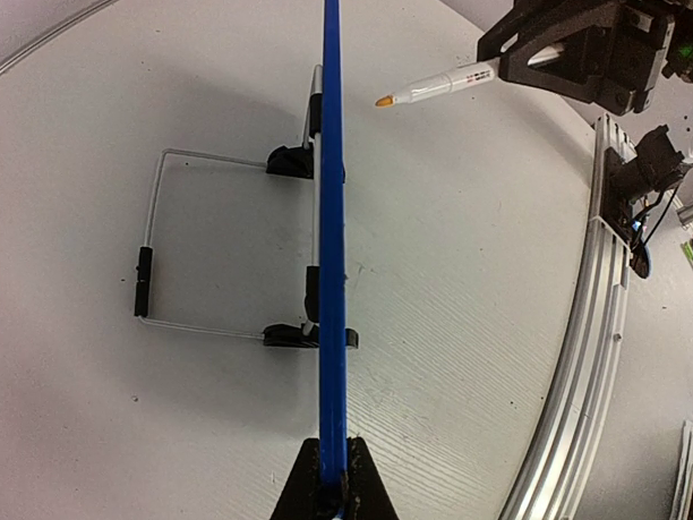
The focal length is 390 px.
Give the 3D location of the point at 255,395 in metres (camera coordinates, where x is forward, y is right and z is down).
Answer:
(0.275, -0.069, 0.103)

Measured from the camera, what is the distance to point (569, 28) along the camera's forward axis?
0.471 ft

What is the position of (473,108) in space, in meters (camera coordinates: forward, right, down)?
(0.495, 0.180, -0.213)

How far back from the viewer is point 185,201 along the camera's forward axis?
0.311 meters

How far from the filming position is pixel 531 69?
6.20 inches

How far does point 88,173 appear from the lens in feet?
0.944

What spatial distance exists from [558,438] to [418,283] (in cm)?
23.2

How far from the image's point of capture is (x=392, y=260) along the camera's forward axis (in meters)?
0.358

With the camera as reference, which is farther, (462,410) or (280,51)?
(280,51)

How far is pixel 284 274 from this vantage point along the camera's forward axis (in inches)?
12.52

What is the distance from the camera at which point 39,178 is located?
0.269 metres

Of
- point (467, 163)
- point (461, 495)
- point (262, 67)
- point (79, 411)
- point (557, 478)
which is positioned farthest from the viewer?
point (467, 163)

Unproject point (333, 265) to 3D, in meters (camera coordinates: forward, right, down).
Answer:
(0.090, -0.003, 0.001)

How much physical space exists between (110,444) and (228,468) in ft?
0.296

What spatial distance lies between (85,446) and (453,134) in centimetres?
50.4

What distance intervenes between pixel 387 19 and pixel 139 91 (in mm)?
388

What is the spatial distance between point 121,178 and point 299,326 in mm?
205

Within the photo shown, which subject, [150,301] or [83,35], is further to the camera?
[83,35]

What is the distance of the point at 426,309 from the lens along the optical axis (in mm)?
352

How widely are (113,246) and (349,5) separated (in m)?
0.483

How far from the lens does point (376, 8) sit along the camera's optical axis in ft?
1.713

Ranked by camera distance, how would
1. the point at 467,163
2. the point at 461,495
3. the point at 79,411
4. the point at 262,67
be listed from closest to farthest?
the point at 79,411 → the point at 461,495 → the point at 262,67 → the point at 467,163

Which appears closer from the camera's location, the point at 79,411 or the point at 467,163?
the point at 79,411
